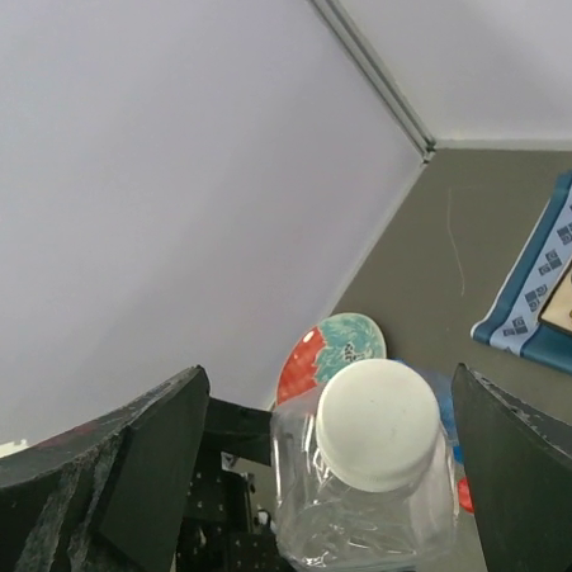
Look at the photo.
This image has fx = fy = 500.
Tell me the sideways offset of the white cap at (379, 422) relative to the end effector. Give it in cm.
1.6 to the right
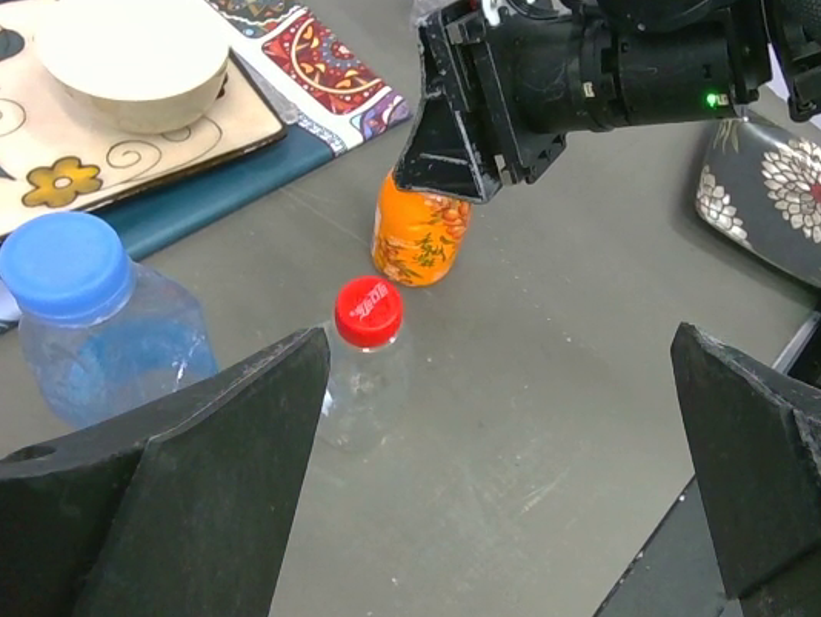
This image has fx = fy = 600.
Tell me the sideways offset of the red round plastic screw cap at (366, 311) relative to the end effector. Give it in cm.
5.7 to the left
